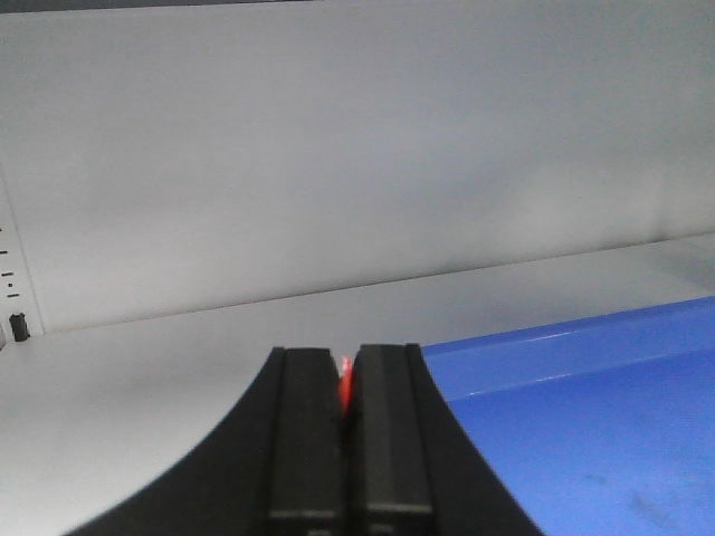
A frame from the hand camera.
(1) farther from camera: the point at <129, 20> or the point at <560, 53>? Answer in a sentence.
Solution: My answer is the point at <560, 53>.
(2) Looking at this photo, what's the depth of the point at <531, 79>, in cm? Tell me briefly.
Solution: 54 cm, roughly.
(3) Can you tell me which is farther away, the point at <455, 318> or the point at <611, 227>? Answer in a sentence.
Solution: I think the point at <611, 227>.
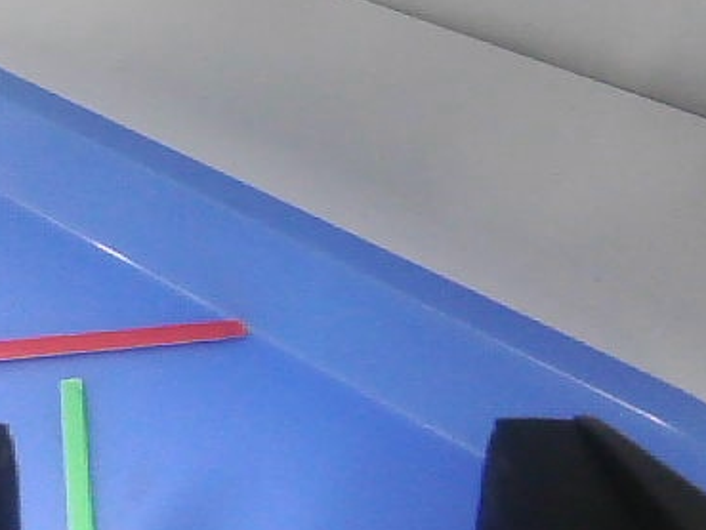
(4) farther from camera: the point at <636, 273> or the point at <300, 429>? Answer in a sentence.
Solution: My answer is the point at <636, 273>.
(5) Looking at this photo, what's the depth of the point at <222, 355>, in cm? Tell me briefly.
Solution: 26 cm, roughly.
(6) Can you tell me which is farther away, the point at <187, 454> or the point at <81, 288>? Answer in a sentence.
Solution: I think the point at <81, 288>.
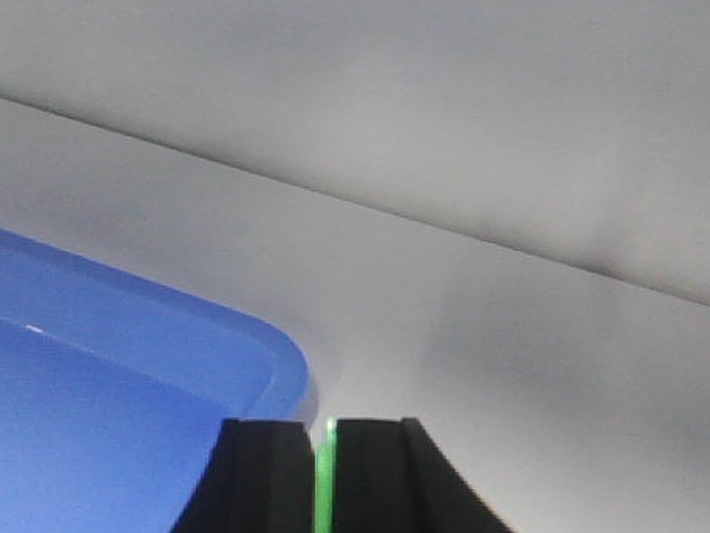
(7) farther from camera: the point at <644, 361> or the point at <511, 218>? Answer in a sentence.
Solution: My answer is the point at <511, 218>.
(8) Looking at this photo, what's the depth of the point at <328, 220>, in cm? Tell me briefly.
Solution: 46 cm, roughly.
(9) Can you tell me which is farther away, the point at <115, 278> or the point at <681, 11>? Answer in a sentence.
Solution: I think the point at <681, 11>.
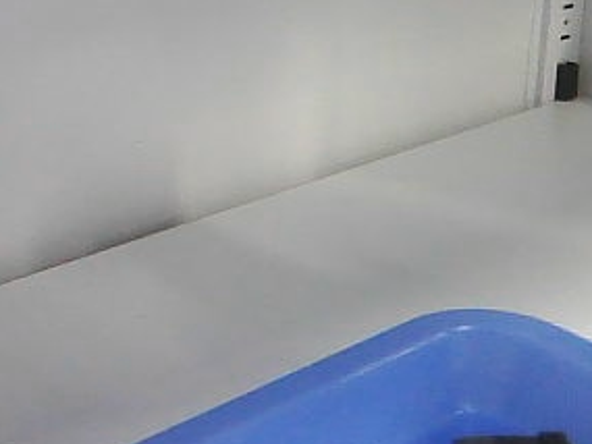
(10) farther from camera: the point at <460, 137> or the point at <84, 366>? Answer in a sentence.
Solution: My answer is the point at <460, 137>.
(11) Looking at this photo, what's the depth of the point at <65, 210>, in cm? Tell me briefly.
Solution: 49 cm, roughly.
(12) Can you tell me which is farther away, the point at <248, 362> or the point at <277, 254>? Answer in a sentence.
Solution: I think the point at <277, 254>.
